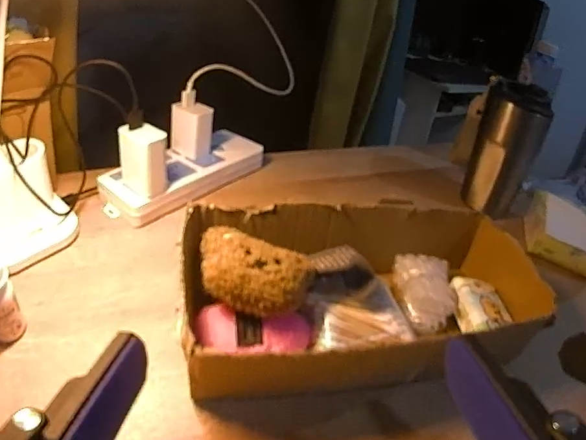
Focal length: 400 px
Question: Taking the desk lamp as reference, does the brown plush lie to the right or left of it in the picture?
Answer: right

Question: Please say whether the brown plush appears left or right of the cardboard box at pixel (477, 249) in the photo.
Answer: left

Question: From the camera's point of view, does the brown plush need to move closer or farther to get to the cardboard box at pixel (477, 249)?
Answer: farther

